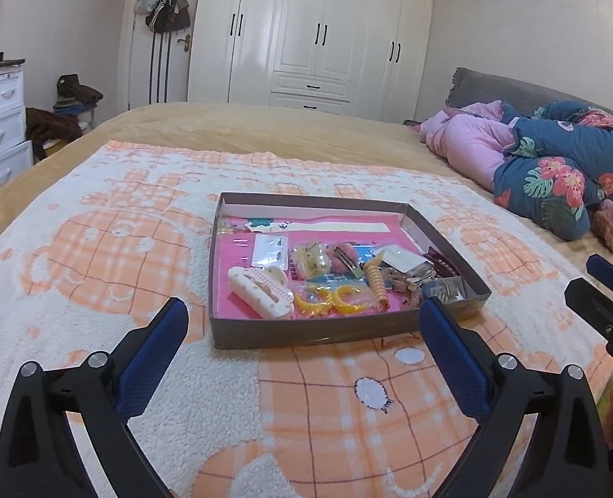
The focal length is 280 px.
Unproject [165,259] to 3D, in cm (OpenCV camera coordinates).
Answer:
(-15.8, 1.4, 29.2)

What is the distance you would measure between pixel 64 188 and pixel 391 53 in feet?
9.743

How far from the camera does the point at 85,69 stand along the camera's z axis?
5.125 feet

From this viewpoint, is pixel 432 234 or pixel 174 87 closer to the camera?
pixel 432 234

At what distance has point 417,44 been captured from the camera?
87.98 inches

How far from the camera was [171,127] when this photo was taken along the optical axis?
831mm

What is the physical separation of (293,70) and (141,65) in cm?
176.0

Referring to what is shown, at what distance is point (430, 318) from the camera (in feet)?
0.328

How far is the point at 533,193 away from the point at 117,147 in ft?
3.667

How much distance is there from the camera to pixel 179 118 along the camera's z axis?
979 millimetres

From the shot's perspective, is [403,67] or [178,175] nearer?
[178,175]

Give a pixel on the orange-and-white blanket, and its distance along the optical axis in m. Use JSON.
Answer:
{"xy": [117, 253], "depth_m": 0.282}

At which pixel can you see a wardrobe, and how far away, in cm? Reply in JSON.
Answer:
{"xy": [321, 31], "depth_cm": 207.9}

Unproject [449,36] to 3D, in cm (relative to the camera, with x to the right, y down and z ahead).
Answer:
(141.0, -200.8, 190.9)

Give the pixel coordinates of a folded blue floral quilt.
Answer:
[556, 179]

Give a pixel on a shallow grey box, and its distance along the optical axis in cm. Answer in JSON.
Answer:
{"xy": [302, 336], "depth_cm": 22.6}

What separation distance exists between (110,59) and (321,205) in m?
3.195

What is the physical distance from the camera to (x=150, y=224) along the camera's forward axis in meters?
0.339

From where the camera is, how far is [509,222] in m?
0.559

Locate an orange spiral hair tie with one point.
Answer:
(377, 283)

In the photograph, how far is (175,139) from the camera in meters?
0.694

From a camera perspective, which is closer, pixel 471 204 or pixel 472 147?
pixel 471 204
